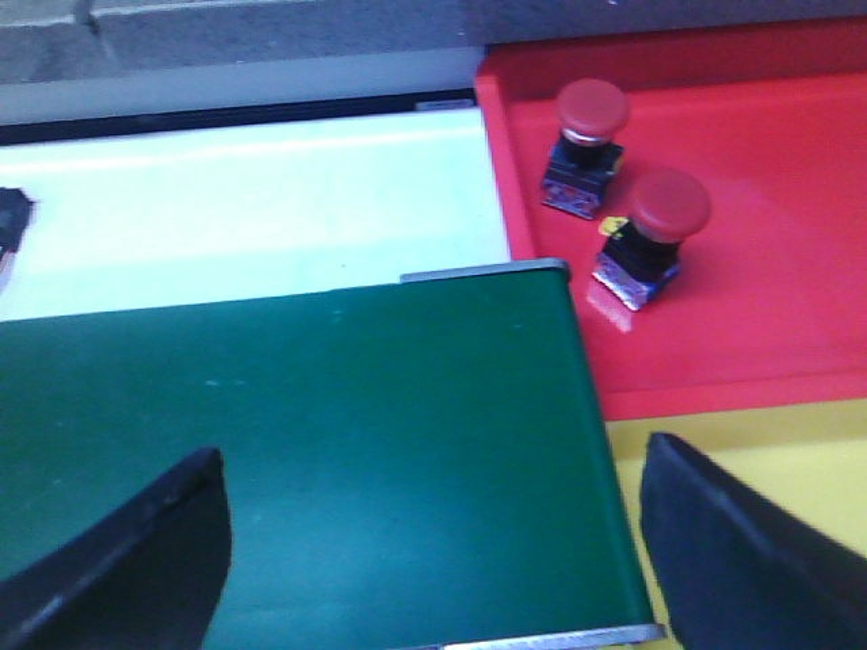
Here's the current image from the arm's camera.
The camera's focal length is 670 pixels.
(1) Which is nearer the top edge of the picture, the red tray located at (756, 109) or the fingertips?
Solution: the red tray located at (756, 109)
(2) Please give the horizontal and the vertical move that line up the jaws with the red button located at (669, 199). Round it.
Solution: right by 11 cm, up by 1 cm
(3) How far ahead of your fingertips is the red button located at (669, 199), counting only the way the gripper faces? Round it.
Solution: approx. 21 cm
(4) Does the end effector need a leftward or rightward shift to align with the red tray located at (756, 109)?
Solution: right
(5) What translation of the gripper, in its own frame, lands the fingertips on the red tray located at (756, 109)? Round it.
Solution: right by 21 cm, up by 4 cm, forward by 36 cm
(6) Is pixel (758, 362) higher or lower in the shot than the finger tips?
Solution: higher
